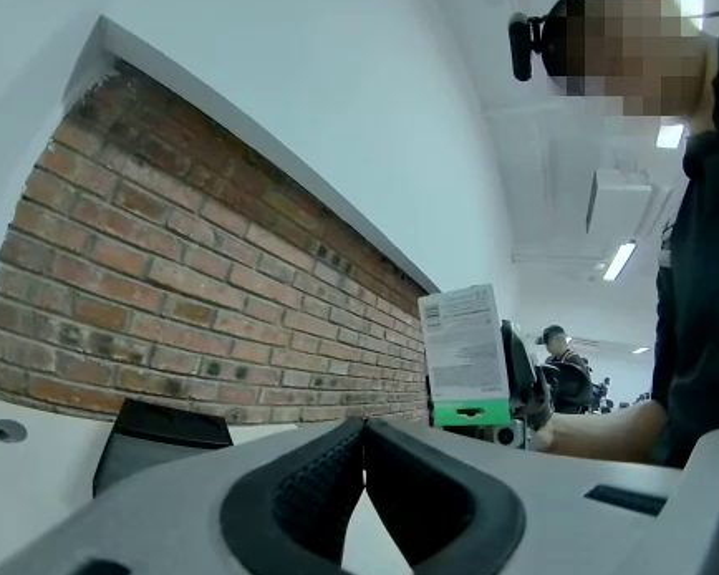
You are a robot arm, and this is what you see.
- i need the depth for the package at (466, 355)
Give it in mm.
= 210
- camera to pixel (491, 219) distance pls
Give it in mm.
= 2017
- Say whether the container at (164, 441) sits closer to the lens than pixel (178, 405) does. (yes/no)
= Yes.
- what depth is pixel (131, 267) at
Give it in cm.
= 40.2
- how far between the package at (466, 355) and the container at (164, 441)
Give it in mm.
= 455
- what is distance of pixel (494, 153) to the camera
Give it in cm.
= 210.8
